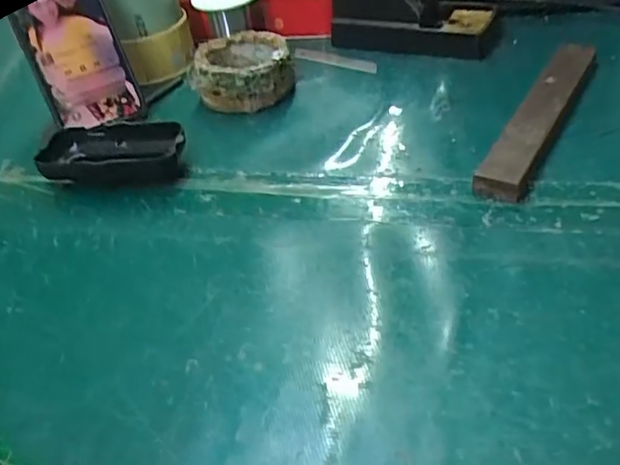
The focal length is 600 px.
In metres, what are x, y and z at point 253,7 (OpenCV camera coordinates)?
(-0.053, -0.214, 0.566)

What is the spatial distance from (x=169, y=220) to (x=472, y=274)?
20.2 cm

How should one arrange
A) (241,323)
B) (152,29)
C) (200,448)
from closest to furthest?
1. (200,448)
2. (241,323)
3. (152,29)

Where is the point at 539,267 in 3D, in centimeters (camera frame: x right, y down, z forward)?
(13.0, 2.0, 33.8)

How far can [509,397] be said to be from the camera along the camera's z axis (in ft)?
0.91

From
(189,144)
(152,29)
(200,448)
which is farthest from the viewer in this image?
(152,29)

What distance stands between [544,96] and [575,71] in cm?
4.9

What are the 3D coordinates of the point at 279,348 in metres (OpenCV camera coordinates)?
(-0.016, 0.062, 0.316)

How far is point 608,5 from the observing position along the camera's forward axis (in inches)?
22.65

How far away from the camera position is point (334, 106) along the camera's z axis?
508 mm

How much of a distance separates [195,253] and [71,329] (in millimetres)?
85

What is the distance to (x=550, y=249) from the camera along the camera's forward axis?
0.35 m

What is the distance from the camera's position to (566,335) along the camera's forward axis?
302 mm

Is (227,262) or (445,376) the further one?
(227,262)

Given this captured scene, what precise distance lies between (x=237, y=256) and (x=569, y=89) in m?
0.29

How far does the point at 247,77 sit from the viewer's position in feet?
1.59

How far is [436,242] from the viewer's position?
0.36m

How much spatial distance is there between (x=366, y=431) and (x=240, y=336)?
8.8 centimetres

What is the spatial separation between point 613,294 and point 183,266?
0.24 meters

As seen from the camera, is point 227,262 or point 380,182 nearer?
point 227,262

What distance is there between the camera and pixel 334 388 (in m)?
0.29

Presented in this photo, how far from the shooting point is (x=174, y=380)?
1.005 feet

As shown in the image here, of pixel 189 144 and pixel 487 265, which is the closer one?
pixel 487 265
